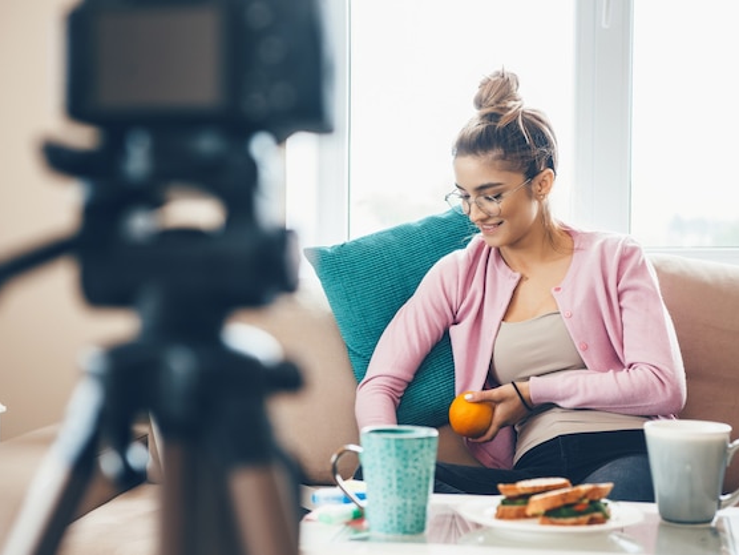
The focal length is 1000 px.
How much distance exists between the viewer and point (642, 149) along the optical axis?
8.81 feet

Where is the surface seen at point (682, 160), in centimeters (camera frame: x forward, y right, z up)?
(266, 84, 31)

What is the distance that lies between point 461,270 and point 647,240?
793mm

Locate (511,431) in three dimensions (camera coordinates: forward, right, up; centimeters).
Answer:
(205, 29, -32)

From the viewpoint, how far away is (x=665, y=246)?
267cm

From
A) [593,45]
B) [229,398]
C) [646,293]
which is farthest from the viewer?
[593,45]

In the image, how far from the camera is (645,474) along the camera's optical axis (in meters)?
1.72

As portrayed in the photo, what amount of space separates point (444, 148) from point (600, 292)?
90 centimetres

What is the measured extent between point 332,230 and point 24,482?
4.08 feet

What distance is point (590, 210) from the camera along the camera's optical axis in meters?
2.69

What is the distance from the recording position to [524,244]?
209 cm

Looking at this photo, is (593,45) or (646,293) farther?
(593,45)

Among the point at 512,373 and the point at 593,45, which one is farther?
the point at 593,45

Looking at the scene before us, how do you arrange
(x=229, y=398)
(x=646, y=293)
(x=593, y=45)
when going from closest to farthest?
1. (x=229, y=398)
2. (x=646, y=293)
3. (x=593, y=45)

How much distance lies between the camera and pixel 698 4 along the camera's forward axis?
265 cm

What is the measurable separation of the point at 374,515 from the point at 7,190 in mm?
1912

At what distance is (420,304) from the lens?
6.93ft

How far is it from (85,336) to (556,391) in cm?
137

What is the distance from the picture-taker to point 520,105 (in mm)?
2036

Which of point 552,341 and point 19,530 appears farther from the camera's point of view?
point 552,341

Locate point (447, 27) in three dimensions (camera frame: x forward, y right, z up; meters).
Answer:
(2.76, 0.22, 0.69)

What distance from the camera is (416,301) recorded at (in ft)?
6.97

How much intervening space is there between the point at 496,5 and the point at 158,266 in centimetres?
250
